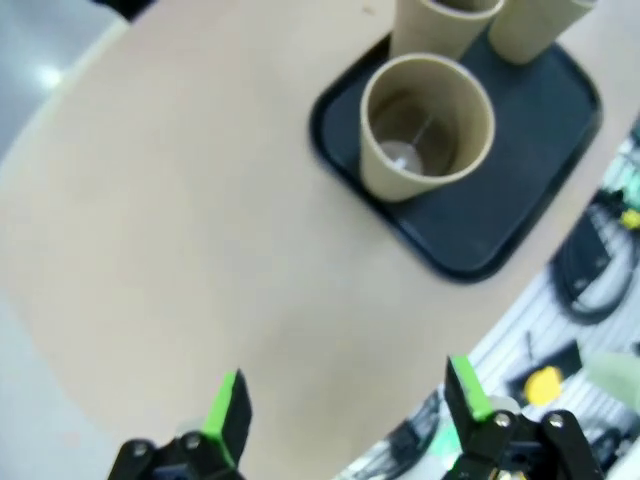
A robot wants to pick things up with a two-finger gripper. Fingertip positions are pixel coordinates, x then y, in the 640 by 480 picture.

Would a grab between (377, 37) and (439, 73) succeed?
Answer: No

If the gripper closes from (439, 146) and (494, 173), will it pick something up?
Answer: Yes

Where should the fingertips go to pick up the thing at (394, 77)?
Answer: [[437, 168], [462, 191]]

